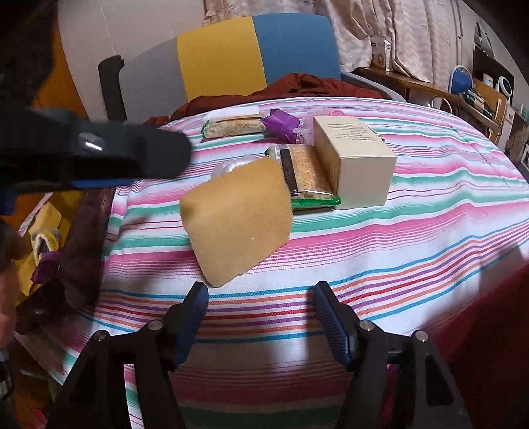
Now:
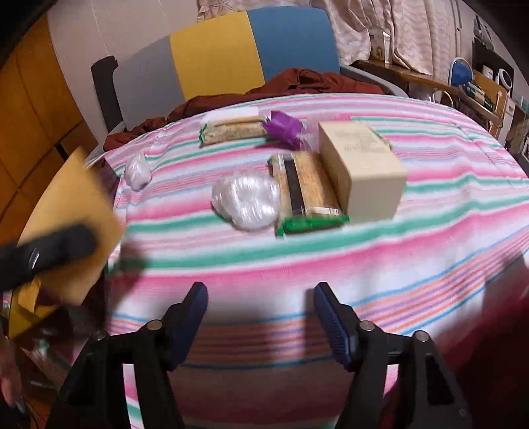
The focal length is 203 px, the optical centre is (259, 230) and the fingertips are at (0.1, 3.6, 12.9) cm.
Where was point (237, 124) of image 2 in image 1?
[237, 120]
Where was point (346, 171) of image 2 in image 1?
[336, 155]
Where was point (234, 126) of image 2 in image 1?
[235, 122]
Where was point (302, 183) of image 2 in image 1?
[297, 170]
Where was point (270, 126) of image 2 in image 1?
[269, 121]
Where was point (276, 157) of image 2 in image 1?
[272, 148]
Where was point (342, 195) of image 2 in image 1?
[334, 179]
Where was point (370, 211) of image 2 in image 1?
[361, 194]
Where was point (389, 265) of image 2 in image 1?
[380, 245]
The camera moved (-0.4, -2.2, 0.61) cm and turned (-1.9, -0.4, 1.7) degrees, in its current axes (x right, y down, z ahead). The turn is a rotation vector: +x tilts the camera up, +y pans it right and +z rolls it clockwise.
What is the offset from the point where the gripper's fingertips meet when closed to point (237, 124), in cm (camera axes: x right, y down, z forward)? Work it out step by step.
Same point in image 1: (237, 120)
Lens distortion: too large to triangulate
Depth by eye ≈ 26.9 cm
Right of the camera ≈ -3.4 cm
Down from the camera ≈ -15.7 cm
Offset = (right, down, depth) - fingertips = (-3.4, -15.7, 26.9) - (0.1, 3.6, 12.9) = (-3.5, -19.3, 14.0) cm
Between the fingers? no
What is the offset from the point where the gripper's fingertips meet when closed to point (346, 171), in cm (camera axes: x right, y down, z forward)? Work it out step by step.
Same point in image 1: (336, 155)
Lens distortion: too large to triangulate
Depth by eye ≈ 12.8 cm
Right of the camera ≈ 6.0 cm
Down from the camera ≈ -4.1 cm
Offset = (right, down, depth) - fingertips = (6.0, -4.1, 12.8) - (0.1, 3.6, 12.9) = (5.9, -7.7, -0.1) cm
Between the fingers? no
